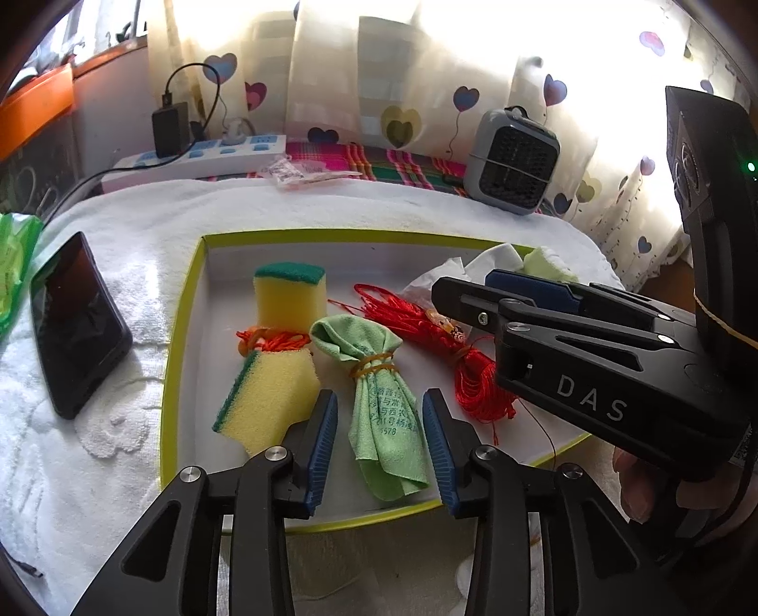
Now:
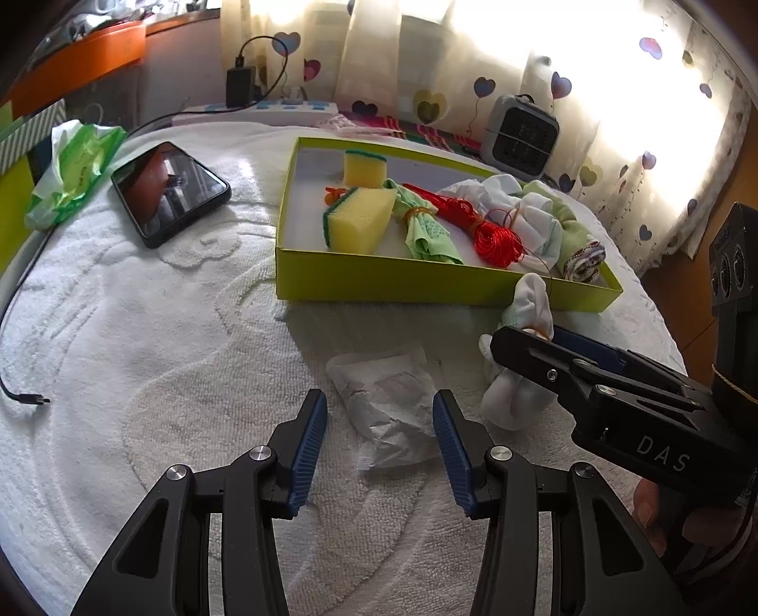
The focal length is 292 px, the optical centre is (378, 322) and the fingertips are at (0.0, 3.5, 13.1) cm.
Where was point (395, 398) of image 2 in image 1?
out of view
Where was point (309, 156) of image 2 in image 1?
[224, 258]
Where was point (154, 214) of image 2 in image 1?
[63, 365]
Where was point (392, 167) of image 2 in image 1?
[343, 255]
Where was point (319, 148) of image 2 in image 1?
[234, 246]
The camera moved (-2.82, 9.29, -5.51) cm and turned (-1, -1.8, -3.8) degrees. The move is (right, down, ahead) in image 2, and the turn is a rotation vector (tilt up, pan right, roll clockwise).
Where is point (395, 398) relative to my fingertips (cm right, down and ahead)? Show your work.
Same point in image 1: out of view, so can't triangulate
Estimated depth ≈ 12.3 cm
Right of the camera = (x − centre x) × depth ÷ focal length = (395 − 378) × 12.3 ÷ 292 = 0.7 cm
Down from the camera = (y − centre y) × depth ÷ focal length = (398 − 322) × 12.3 ÷ 292 = 3.2 cm
From the fingertips = (right, down, depth) − fingertips = (0.7, 3.2, 12.3) − (0.0, 3.5, 13.1) = (0.7, -0.3, -0.8) cm
Between the fingers? yes
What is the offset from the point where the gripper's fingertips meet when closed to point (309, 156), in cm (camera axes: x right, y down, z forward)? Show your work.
Same point in image 1: (224, 258)
Lens distortion: too large to triangulate
Estimated depth ≈ 21.1 cm
Right of the camera ≈ -5.7 cm
Down from the camera ≈ -13.8 cm
From the fingertips = (right, down, depth) − fingertips = (-5.7, -13.8, 21.1) − (0.0, 3.5, 13.1) = (-5.7, -17.3, 8.0) cm
Between the fingers? no
